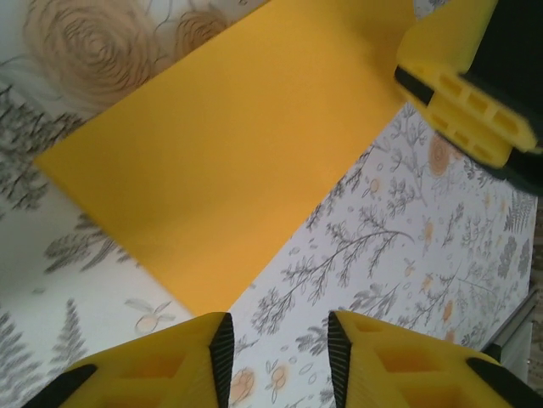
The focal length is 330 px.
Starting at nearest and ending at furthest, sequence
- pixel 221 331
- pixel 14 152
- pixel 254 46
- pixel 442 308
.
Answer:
1. pixel 221 331
2. pixel 14 152
3. pixel 254 46
4. pixel 442 308

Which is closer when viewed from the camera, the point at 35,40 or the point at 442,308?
the point at 35,40

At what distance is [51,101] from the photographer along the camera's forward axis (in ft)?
0.339

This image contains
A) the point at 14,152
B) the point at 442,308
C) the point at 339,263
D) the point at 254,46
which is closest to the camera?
the point at 14,152

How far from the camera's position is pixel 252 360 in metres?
0.170

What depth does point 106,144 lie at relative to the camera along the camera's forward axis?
0.108 meters

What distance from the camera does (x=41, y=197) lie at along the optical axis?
10.5cm

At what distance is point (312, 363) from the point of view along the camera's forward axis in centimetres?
20.2

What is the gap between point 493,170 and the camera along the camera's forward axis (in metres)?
0.150

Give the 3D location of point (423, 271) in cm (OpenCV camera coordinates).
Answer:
(12.9, 5.8, 28.4)

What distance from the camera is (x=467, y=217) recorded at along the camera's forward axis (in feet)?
1.096

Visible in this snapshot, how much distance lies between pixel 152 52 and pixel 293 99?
6.0 centimetres

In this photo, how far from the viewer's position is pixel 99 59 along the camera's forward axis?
110mm

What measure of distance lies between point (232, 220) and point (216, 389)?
0.074 metres

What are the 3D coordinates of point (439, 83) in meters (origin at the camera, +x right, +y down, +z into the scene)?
(0.063, -0.046, 0.124)

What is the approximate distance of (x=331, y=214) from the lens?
0.197 meters

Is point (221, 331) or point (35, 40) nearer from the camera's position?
point (221, 331)

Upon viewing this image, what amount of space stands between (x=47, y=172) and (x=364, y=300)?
7.90 inches

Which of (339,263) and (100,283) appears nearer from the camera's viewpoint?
(100,283)

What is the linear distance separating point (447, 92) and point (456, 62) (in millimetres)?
18

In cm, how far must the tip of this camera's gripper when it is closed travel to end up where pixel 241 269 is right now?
5.5

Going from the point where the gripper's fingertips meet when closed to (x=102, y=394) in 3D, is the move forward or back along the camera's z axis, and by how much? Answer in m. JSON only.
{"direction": "back", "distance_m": 0.038}

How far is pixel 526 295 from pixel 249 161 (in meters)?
0.606

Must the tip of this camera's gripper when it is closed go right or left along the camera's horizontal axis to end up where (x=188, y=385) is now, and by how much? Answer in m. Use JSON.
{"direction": "left", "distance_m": 0.017}

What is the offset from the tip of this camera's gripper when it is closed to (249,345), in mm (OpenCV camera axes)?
(-14, 37, 74)

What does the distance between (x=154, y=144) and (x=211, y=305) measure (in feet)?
0.230

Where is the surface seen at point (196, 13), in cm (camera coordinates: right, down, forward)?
(-3.1, -7.6, 13.0)
